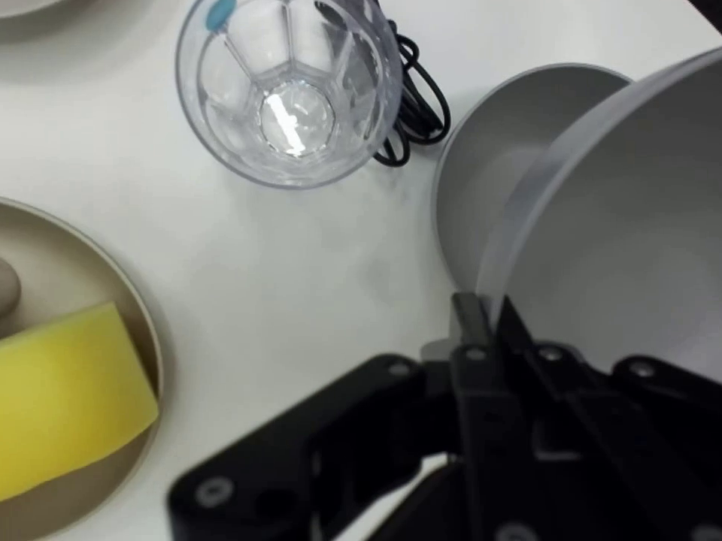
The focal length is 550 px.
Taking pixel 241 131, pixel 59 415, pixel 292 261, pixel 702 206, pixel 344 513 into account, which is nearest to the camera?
pixel 344 513

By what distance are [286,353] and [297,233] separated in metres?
0.088

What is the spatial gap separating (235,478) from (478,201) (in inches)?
12.64

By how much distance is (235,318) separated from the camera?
39.6cm

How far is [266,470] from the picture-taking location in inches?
3.58

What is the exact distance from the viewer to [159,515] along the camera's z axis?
8.0 centimetres

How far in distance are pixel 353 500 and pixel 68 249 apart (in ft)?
1.044

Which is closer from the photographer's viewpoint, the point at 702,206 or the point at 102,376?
the point at 702,206

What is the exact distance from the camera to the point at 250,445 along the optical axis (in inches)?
3.81

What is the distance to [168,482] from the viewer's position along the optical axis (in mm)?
408

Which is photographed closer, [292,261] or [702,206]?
[702,206]

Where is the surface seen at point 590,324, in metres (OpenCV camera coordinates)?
(0.095, 0.023, 0.224)

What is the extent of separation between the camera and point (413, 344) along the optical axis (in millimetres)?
410

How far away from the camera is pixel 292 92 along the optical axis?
376 millimetres

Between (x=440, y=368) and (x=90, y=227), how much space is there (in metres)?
0.323

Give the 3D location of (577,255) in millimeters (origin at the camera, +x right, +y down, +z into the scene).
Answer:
(85, -6, 213)

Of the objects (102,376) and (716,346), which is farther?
(102,376)

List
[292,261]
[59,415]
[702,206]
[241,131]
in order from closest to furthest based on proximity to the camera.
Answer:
[702,206]
[59,415]
[241,131]
[292,261]

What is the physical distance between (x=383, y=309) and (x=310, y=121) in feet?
0.469

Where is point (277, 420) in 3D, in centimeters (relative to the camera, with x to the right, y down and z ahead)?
(-1.6, 2.8, 10.4)

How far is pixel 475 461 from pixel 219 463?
42 millimetres

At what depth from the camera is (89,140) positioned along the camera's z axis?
1.218ft

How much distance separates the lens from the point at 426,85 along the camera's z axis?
1.254 ft
